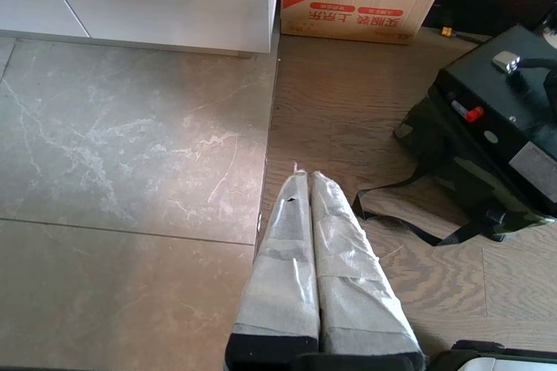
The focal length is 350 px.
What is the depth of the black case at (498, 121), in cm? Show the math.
Physical size: about 29.8 cm
Endpoints: (462, 56), (554, 220)
Size in the image = sqrt((554 - 462)^2 + (220 - 56)^2) = 188 px
Distance = focal length * physical size / size in the image = 350 * 29.8 / 188 = 55.5 cm
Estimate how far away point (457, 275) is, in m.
0.662
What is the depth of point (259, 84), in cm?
77.8
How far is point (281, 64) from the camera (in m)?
0.795
